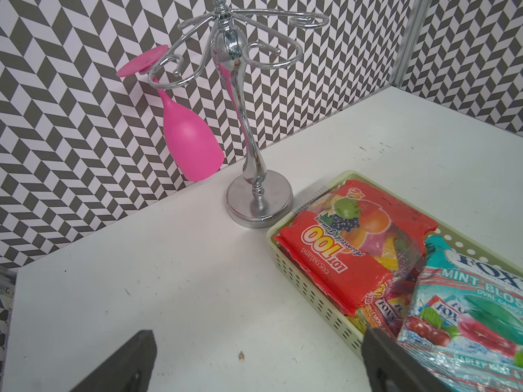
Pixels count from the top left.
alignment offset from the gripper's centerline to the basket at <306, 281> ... 80 mm right / 130 mm down.
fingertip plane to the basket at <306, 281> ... 166 mm.
